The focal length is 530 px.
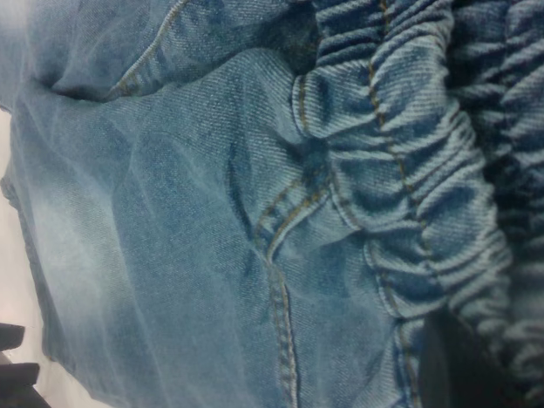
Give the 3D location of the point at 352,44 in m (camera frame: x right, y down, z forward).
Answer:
(0.020, -0.041, 0.135)

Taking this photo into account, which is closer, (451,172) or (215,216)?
(451,172)

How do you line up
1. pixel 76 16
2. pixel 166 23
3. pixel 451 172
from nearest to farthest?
pixel 451 172 < pixel 166 23 < pixel 76 16

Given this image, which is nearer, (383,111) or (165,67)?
(383,111)

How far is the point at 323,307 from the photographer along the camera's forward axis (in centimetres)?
17.2

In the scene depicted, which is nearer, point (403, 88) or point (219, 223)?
point (403, 88)

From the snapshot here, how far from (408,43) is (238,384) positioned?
0.165 metres

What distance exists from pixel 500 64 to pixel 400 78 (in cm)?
2.2

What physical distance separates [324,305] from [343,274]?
0.94 inches

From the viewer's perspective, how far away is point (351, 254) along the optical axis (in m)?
0.146

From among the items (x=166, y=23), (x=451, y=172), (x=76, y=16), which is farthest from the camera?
(x=76, y=16)

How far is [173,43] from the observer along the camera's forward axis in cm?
20.3

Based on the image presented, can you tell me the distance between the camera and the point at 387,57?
124 millimetres

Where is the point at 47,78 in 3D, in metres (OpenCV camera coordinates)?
(-0.143, -0.080, 0.342)

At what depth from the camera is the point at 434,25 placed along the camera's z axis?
0.120 metres

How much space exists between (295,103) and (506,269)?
2.60 inches

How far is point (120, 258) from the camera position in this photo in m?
0.312

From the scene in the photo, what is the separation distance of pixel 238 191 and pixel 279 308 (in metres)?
0.051

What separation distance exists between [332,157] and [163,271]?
6.15 inches

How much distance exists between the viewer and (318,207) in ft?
0.478

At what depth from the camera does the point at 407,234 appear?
131 millimetres

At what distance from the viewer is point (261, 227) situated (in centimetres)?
17.0

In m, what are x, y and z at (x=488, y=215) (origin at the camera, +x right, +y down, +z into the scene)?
(0.047, 0.003, 0.117)
